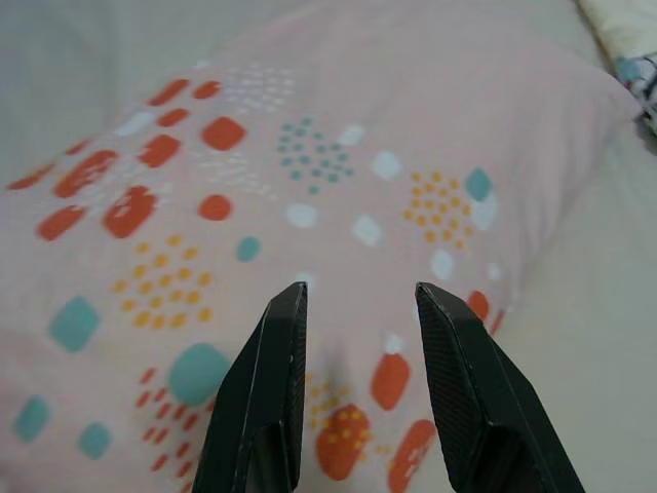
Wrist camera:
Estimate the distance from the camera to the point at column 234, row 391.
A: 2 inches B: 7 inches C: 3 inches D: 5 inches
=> C: 3 inches
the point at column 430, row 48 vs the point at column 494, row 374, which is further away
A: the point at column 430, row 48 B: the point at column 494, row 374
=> A: the point at column 430, row 48
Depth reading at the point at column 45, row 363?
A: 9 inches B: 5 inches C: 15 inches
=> A: 9 inches
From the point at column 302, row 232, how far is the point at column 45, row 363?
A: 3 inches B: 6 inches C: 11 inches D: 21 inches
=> B: 6 inches
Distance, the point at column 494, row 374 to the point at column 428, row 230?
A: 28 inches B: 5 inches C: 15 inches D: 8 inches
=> D: 8 inches
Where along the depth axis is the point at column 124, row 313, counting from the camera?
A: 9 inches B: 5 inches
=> A: 9 inches
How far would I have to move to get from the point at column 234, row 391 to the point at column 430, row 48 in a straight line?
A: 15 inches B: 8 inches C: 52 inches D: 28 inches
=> A: 15 inches
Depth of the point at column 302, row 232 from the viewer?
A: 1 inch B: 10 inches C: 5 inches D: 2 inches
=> B: 10 inches
